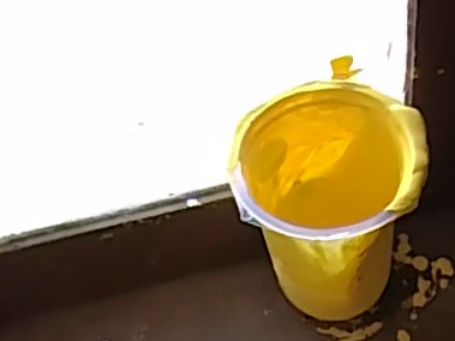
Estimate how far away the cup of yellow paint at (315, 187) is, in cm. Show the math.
Edge pixels: (339, 56), (337, 321)
Physical size ≈ 14.1 cm
Size in pixels = √((339 - 337)² + (321 - 56)²) = 265 px
Focal length ≈ 740 px
Distance = focal length × physical size / size in pixels = 740 × 14.1 / 265 = 39.4 cm
